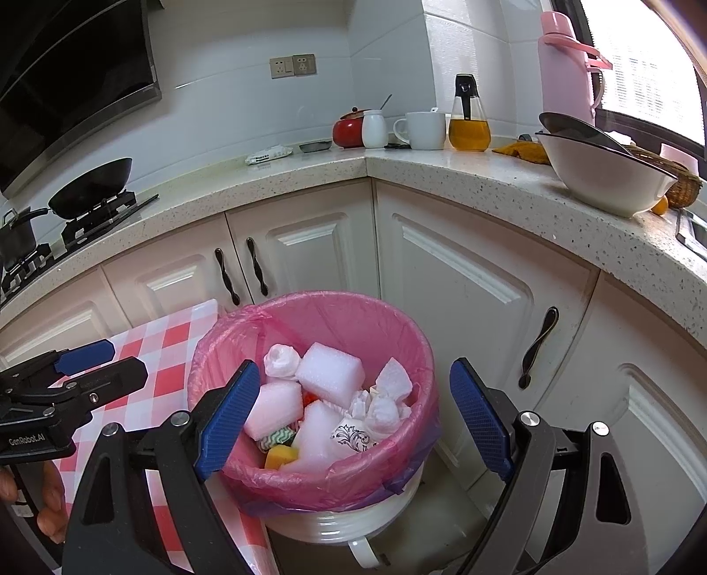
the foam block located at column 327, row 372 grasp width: 7.8 cm
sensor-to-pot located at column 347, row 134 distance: 73.1 cm
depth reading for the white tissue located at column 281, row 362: 31.4 cm
